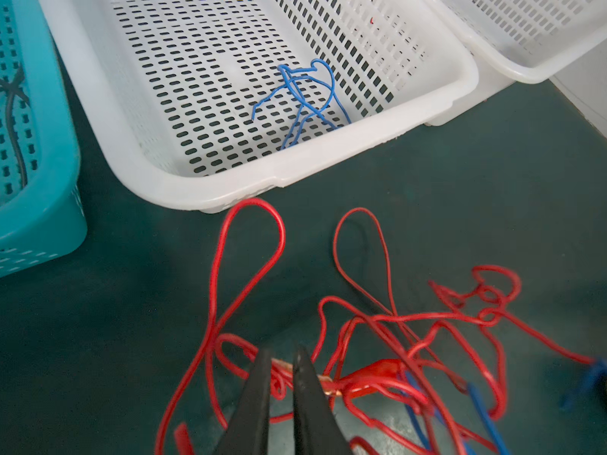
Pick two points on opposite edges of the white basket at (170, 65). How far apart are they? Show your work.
Actual size ≈ 21.0 cm
Edge pixels: (83, 105), (450, 105)
Apparent size = 450 − 83 = 367 px
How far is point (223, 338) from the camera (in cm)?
18.5
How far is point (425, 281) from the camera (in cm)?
23.6
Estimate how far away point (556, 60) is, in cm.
22.6
